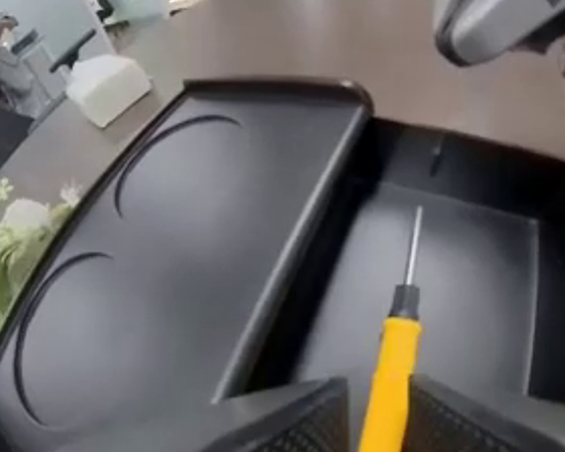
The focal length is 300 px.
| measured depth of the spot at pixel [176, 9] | 365.1 cm |
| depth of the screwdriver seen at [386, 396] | 11.2 cm |
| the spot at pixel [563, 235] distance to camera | 11.5 cm |
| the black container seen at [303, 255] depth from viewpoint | 12.2 cm |
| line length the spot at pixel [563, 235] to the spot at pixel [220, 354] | 17.3 cm |
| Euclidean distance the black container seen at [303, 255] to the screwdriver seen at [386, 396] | 7.0 cm |
